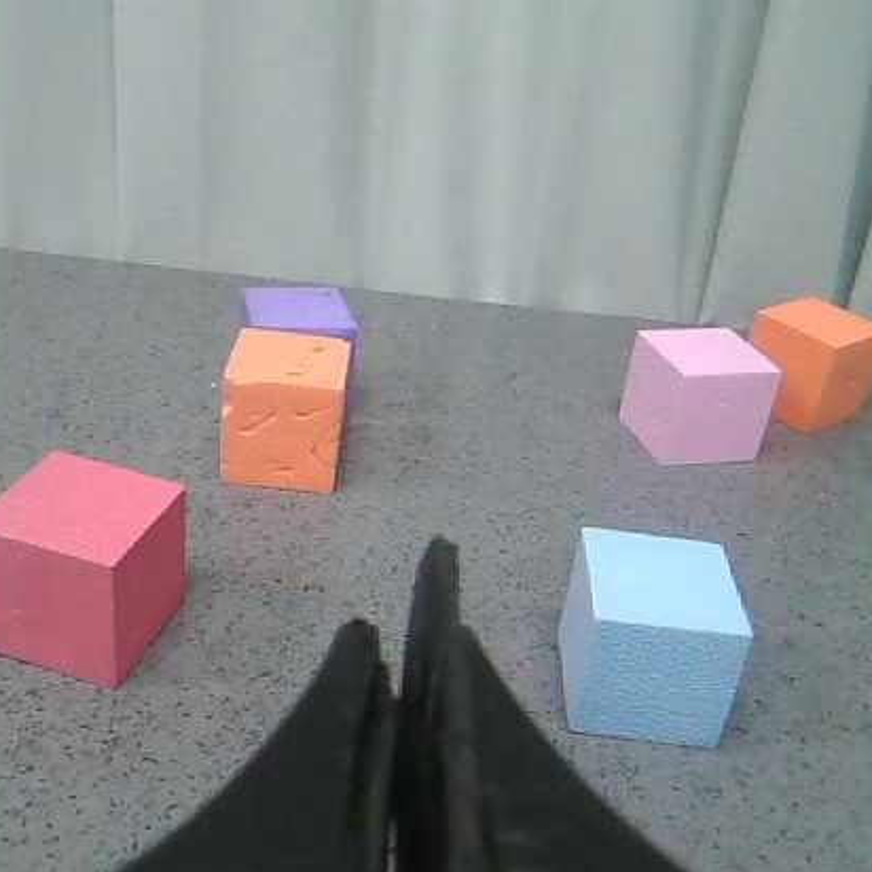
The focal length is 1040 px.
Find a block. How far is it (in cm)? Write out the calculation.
Position in the image: (79, 551)
Endpoints: (45, 665), (104, 464)
Span in pixels = sqrt((104 - 45)^2 + (665 - 464)^2) = 209 px
Actual span: about 8.3 cm
Distance = focal length * actual span / span in pixels = 1040 * 8.3 / 209 = 41.3 cm
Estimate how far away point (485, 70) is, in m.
0.714
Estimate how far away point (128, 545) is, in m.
0.390
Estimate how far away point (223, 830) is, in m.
0.074
